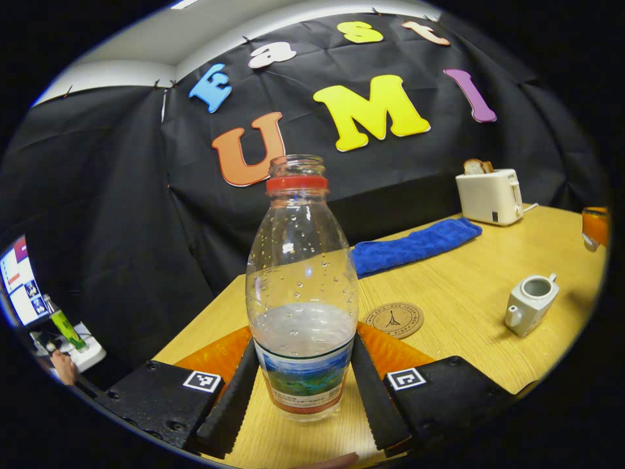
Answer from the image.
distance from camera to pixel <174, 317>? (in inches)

22.4 inches

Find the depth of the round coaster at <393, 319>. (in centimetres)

24.3 centimetres

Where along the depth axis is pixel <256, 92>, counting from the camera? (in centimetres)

60.5 centimetres

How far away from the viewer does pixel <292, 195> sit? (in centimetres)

8.5 centimetres

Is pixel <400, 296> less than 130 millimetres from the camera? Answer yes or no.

No

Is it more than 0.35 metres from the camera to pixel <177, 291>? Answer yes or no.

Yes

